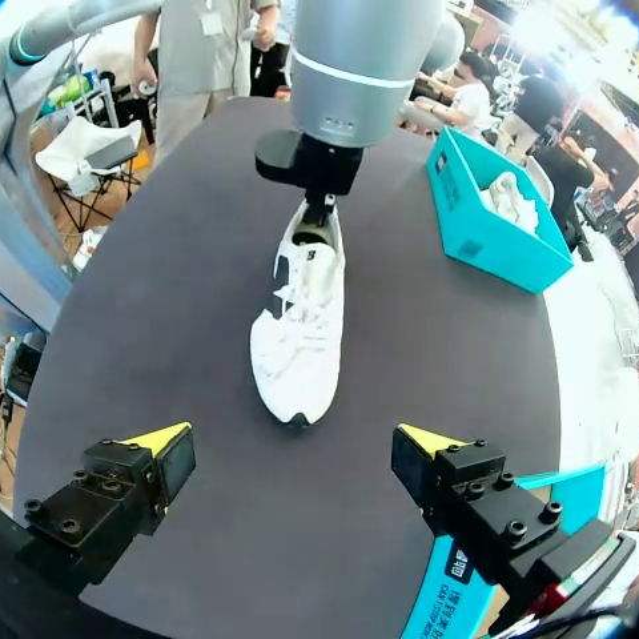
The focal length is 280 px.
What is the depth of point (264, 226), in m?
0.453
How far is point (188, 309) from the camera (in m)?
0.377
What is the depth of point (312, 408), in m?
0.286
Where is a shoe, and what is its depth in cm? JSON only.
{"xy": [294, 340], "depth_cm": 29.6}
